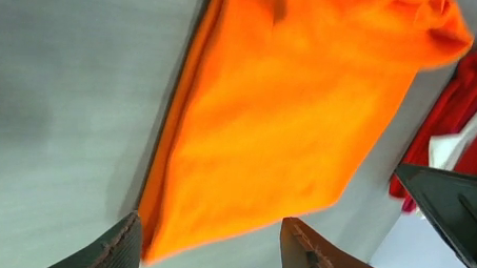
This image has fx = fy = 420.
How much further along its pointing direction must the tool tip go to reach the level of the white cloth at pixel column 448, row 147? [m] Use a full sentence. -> Projected onto the approach axis, the distance from the fingertips to the white cloth at pixel column 448, row 147 comes to 0.234 m.
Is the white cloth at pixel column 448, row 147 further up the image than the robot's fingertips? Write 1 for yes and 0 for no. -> 1.
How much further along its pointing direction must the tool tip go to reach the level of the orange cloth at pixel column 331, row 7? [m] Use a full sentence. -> Projected onto the approach axis, the distance from the fingertips to the orange cloth at pixel column 331, row 7 comes to 0.091 m.
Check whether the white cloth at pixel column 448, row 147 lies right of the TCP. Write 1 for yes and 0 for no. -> 1
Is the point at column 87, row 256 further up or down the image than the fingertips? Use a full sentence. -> The point at column 87, row 256 is further down in the image.
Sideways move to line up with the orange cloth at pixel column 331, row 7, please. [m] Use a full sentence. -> The sideways correction needed to align the end effector with the orange cloth at pixel column 331, row 7 is 0.052 m right.
